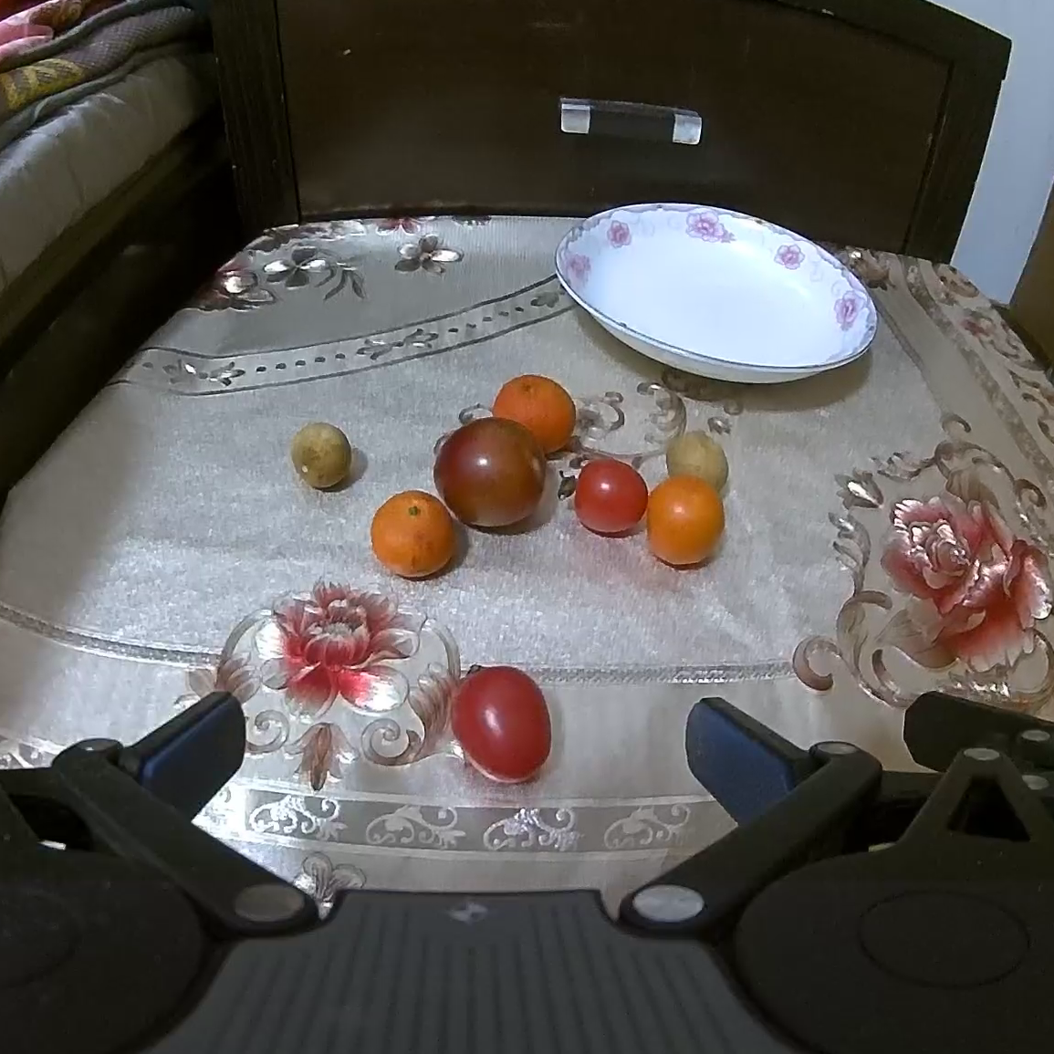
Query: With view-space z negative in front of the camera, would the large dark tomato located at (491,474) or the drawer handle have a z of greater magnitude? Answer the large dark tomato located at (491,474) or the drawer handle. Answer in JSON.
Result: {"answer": "the drawer handle"}
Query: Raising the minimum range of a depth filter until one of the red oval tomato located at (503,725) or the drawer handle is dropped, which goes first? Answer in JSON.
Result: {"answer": "the red oval tomato"}
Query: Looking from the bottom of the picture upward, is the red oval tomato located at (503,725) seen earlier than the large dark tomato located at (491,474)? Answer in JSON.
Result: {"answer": "yes"}
